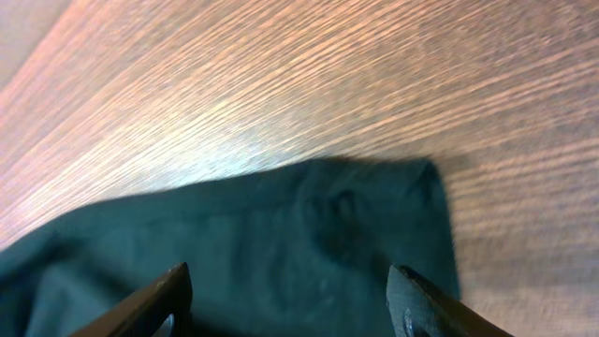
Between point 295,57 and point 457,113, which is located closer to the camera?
point 457,113

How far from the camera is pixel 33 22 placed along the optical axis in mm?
268

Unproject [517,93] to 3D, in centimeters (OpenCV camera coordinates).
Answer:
(7.3, -2.5, 9.9)

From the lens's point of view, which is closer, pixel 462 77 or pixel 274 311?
pixel 462 77

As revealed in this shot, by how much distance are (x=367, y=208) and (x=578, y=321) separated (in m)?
0.07

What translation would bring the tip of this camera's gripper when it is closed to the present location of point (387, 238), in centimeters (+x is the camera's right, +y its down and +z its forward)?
(3.5, -0.7, 2.3)

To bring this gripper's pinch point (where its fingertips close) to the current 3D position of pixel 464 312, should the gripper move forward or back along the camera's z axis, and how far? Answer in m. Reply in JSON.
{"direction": "back", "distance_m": 0.031}

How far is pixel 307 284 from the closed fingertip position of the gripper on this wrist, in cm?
4.2

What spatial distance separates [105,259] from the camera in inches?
8.30

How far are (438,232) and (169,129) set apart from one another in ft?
0.51

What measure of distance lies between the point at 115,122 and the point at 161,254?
0.334 ft

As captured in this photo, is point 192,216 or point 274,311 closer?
point 274,311

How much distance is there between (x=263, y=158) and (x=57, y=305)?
21.7 cm

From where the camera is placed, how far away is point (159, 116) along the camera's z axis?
19.0 cm

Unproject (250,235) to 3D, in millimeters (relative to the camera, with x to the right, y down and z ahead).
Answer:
(-23, 34, 150)

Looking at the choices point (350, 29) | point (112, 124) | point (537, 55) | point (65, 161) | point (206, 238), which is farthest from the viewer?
point (65, 161)

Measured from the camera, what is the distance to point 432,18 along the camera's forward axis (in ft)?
0.37

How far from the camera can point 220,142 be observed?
0.537 ft

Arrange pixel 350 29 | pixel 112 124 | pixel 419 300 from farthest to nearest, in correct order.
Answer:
pixel 112 124
pixel 350 29
pixel 419 300

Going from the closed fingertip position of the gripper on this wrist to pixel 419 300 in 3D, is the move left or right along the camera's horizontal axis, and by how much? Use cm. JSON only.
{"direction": "right", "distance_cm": 3.0}

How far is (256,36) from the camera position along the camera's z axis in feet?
0.51

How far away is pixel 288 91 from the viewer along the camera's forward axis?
144 mm

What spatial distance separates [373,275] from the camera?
0.12 m

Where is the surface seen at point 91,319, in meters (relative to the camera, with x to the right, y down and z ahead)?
(-0.144, 0.107, 0.211)

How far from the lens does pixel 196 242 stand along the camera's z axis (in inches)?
6.63

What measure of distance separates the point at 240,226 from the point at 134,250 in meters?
0.09

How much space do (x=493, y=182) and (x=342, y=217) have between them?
5.6cm
